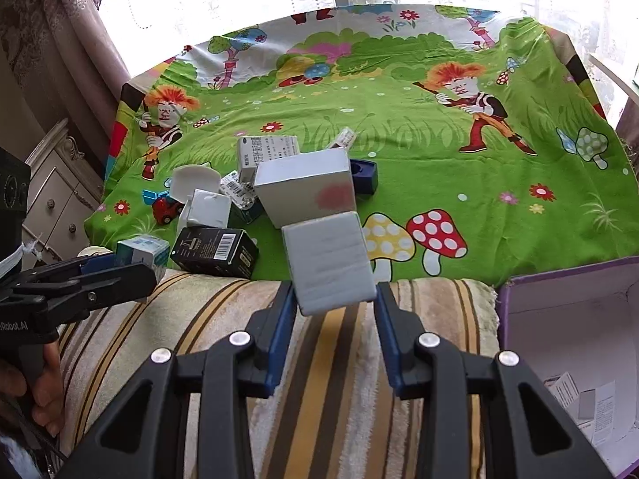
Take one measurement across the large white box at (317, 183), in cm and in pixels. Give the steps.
Physical size ≈ 8.7 cm
Endpoints: (259, 197), (351, 176)
Apparent size = √((351 - 259)² + (197 - 176)²) = 94 px
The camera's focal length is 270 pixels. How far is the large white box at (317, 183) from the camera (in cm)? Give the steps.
Depth = focal length · physical size / apparent size = 270 · 8.7 / 94 = 25.0 cm
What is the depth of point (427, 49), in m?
0.463
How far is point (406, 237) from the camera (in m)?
0.251
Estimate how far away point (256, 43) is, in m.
0.544
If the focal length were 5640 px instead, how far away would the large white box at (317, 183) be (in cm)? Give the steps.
Depth = focal length · physical size / apparent size = 5640 · 8.7 / 94 = 522.0 cm
